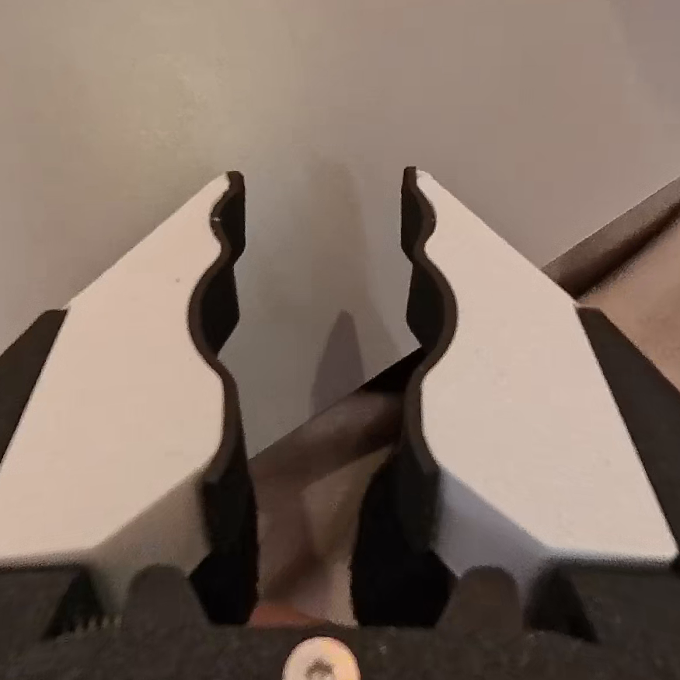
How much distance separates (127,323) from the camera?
9.2 cm

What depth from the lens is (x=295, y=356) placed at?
0.635 feet

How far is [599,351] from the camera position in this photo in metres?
0.089

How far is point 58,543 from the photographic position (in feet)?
0.219

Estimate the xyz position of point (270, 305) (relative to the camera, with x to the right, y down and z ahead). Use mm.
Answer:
(-22, -12, 192)

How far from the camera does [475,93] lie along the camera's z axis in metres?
0.217

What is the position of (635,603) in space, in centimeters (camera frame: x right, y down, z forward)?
(2.8, 2.4, 6.4)

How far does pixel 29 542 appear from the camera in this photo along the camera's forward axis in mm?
67

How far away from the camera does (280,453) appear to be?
0.197m

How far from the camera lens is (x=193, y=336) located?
0.294 ft

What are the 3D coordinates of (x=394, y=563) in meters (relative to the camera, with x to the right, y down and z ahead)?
(0.016, 0.064, 0.201)

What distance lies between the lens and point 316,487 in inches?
7.94
